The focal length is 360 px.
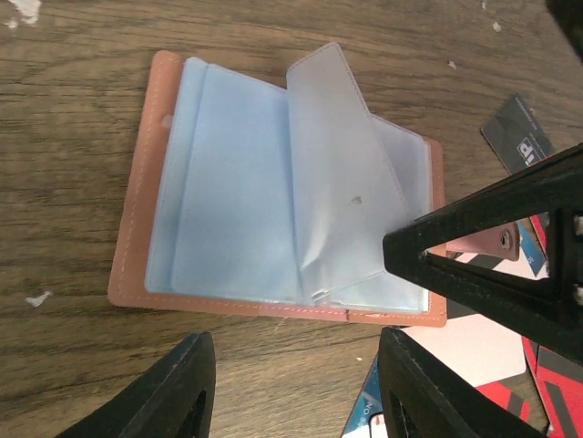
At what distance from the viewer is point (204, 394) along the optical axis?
8.5 centimetres

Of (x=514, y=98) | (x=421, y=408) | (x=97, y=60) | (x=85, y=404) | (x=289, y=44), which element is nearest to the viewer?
(x=421, y=408)

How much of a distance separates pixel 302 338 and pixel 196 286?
0.055 meters

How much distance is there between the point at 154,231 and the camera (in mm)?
133

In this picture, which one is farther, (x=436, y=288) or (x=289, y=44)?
(x=289, y=44)

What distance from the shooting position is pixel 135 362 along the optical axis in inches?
5.22

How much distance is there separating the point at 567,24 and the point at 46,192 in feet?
1.263

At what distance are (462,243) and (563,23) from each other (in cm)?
25.2

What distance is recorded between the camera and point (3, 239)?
0.123 meters

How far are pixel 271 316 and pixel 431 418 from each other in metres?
0.096

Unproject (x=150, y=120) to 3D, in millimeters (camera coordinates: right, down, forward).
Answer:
(-59, -41, 145)

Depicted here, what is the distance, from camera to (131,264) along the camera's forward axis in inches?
5.34

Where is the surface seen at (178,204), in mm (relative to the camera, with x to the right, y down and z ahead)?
(-45, -7, 137)

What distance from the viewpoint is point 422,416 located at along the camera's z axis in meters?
0.065

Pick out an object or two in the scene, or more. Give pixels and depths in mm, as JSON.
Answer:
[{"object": "card holder", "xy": [228, 219], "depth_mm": 144}]

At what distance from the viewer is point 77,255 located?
13.1 cm

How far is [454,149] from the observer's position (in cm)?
21.6

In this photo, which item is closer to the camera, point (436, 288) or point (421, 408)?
point (421, 408)
